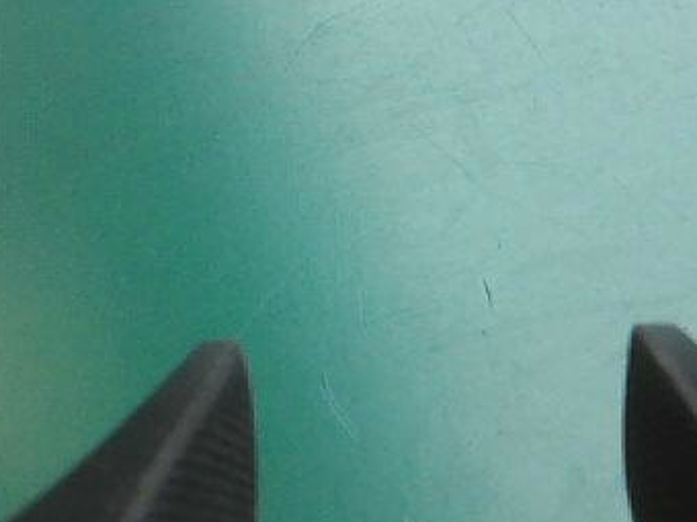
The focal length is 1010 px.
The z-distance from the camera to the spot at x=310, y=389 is 0.30 m.
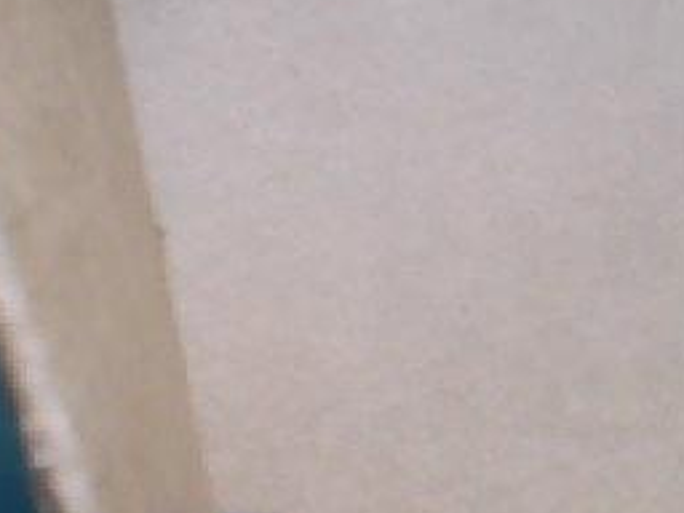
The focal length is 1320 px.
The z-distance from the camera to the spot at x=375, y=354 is 0.20 m.
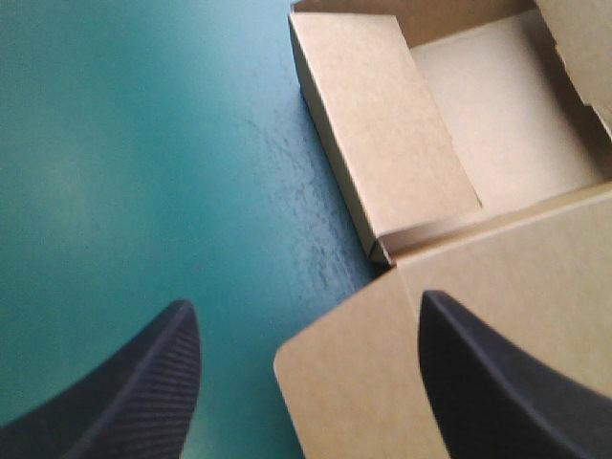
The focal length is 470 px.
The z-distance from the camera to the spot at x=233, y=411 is 0.37 m.
